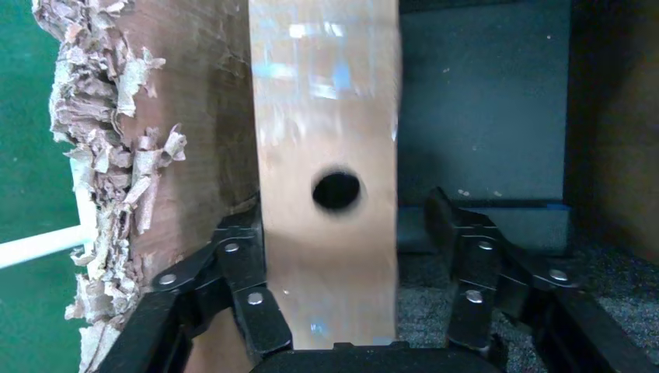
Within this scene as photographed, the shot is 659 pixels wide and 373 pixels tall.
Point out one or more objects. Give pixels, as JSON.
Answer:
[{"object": "box", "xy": [331, 193]}]

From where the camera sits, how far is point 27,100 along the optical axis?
341 mm

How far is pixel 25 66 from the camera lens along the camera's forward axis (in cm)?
33.5

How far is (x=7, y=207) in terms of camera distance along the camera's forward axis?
13.92 inches

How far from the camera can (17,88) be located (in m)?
0.340
